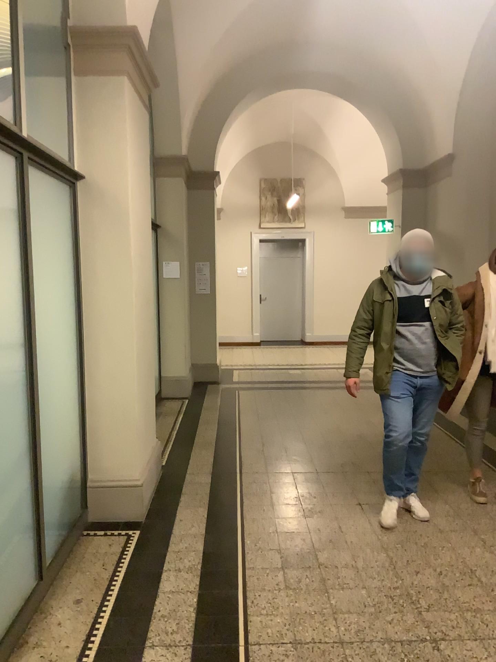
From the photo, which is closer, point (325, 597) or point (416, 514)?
point (325, 597)

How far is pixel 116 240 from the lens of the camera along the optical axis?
352 centimetres

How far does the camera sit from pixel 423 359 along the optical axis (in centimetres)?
339

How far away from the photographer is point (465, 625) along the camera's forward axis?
2.48 meters

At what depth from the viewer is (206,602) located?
8.68ft

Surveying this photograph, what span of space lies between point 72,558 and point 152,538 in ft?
1.58

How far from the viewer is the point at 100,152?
341cm

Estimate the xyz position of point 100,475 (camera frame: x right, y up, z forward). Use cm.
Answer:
(-95, -99, 356)

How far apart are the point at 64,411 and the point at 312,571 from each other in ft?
5.57

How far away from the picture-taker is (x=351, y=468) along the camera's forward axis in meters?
4.44

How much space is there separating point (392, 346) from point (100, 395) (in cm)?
188

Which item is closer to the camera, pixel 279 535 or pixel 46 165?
pixel 46 165

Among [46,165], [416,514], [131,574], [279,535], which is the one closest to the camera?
[46,165]

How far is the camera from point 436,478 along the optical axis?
425 centimetres

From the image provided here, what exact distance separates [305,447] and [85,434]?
2132 mm

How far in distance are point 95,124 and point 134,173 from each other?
15.2 inches

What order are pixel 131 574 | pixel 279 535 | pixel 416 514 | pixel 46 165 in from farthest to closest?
pixel 416 514 → pixel 279 535 → pixel 131 574 → pixel 46 165

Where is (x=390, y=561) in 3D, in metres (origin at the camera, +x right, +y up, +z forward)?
(0.79, -1.30, 3.02)

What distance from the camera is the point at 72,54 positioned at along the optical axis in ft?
10.8

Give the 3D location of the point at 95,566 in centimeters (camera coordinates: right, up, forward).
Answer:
(-81, -130, 295)

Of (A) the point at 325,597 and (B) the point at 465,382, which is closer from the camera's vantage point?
(A) the point at 325,597

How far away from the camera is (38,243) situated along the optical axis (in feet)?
9.78

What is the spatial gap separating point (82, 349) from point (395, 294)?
1982 mm
